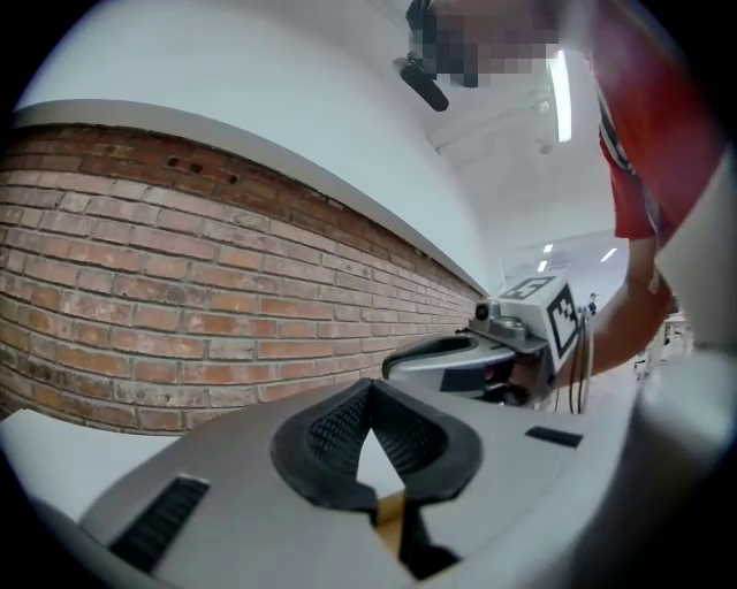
From the camera, how far is pixel (215, 216)?
1) 58.3 centimeters
2) 21.9 centimeters
3) 35.7 centimeters
3) 35.7 centimeters
Pixel (442, 178) to pixel (215, 216), how far?
1) 43.8 centimeters
2) 182.5 centimeters
3) 89.4 centimeters
2) 182.5 centimeters
Distance of pixel (354, 329) from the lens?
1) 31.4 centimeters
2) 15.2 centimeters
3) 65.0 centimeters
3) 65.0 centimeters
Which object, pixel (366, 270) or pixel (442, 178), has more distance to the camera?
1) pixel (442, 178)
2) pixel (366, 270)
1) pixel (442, 178)
